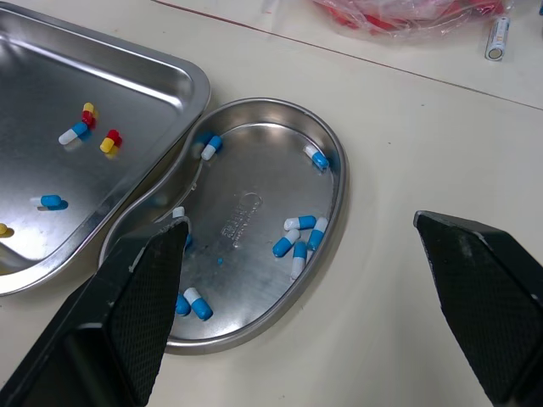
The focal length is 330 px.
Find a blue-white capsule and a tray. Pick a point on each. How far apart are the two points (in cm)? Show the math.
Blue-white capsule: pixel (317, 233), depth ~ 19.7 cm
Tray: pixel (238, 197), depth ~ 22.1 cm
Offset in the image plane ~ 5.4 cm
Depth offset = 22.1 - 19.7 = 2.4 cm
Total distance = sqrt(offset in the image plane**2 + depth offset**2) = sqrt(5.4**2 + 2.4**2) = 5.9 cm
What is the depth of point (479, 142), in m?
0.237
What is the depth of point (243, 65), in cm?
29.3
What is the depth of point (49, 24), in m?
0.311
